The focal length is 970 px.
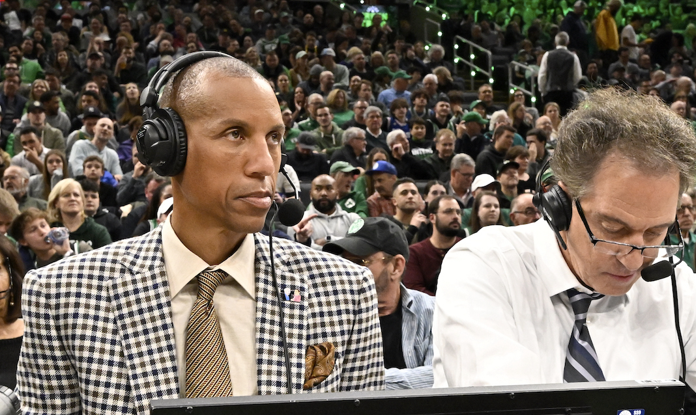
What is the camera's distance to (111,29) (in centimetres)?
1389

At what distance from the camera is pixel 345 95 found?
1059 centimetres

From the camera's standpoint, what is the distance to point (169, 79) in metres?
1.79

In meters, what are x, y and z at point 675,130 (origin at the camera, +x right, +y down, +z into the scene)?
(0.61, -0.14, 1.83)

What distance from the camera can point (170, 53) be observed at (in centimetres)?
1221

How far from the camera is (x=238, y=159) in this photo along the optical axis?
1.65 m

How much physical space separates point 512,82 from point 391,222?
10.3 m

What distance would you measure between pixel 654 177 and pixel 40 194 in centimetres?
608

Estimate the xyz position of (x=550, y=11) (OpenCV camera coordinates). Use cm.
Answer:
(365, -354, 1780)

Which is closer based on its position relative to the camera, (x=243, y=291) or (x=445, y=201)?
(x=243, y=291)

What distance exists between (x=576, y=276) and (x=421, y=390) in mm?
908

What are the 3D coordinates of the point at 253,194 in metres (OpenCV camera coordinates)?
(-0.16, -0.02, 1.65)

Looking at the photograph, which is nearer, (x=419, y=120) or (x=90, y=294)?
(x=90, y=294)

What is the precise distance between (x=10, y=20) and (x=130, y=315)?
12721 mm

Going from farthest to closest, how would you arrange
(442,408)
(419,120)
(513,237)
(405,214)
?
1. (419,120)
2. (405,214)
3. (513,237)
4. (442,408)

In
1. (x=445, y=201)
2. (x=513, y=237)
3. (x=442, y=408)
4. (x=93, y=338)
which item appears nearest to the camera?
(x=442, y=408)

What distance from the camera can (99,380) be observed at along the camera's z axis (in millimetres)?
1611

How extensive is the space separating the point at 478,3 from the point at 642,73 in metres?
4.00

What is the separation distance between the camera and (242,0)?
55.5ft

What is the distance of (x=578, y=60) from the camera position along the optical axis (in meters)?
11.7

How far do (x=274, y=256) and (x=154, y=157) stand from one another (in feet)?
0.93

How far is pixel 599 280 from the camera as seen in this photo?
1.84 meters

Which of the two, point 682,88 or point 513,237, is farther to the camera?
point 682,88
